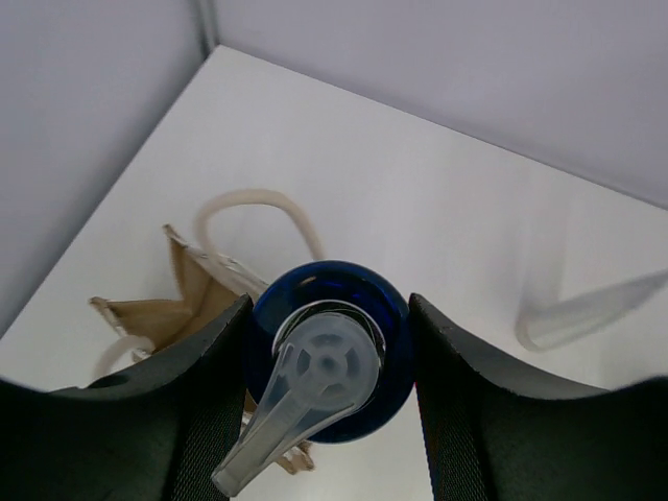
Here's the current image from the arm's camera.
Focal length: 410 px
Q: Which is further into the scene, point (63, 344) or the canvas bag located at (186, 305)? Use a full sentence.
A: Measured from the camera, the farther of point (63, 344) and the canvas bag located at (186, 305) is point (63, 344).
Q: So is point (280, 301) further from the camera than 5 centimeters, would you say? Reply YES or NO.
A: YES.
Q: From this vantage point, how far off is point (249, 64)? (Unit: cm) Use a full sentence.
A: Seen from the camera, point (249, 64) lies at a depth of 66.4 centimeters.
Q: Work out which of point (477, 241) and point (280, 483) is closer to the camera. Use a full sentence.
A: Comparing point (477, 241) and point (280, 483), the smaller distance from the camera belongs to point (280, 483).
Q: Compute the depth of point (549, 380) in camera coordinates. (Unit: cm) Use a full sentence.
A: From the lens, point (549, 380) is about 7.5 centimeters away.
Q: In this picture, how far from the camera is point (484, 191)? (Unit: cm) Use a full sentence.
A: The estimated depth of point (484, 191) from the camera is 62.1 centimeters.
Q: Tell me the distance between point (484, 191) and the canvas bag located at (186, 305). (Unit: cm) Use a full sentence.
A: distance from point (484, 191) to the canvas bag located at (186, 305) is roughly 46.8 centimeters
